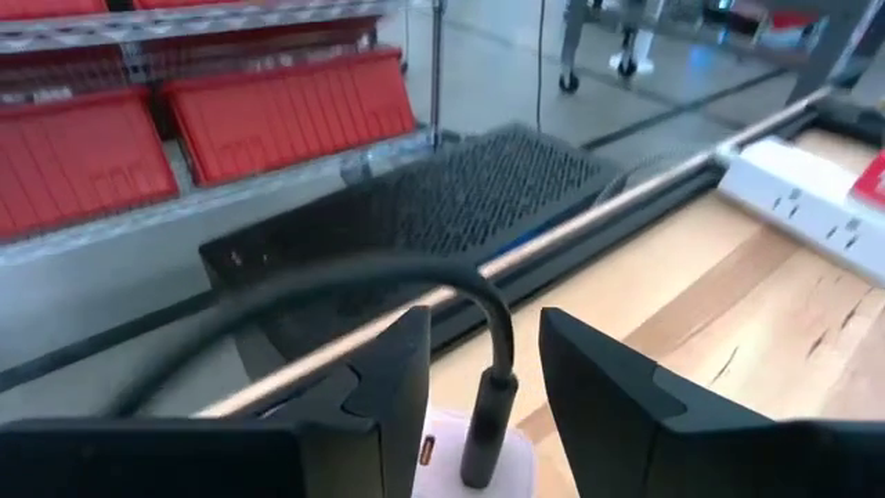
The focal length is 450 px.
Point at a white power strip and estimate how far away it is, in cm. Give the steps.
Pixel: (784, 181)
Opposite edges: (796, 236), (837, 165)
Apparent span = √((837 - 796)² + (236 - 165)²) = 82 px
True span ≈ 6.0 cm
Distance = focal length · true span / apparent span = 450 · 6.0 / 82 = 32.9 cm
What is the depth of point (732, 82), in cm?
271.5
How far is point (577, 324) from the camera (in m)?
0.10
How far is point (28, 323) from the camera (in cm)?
115.5
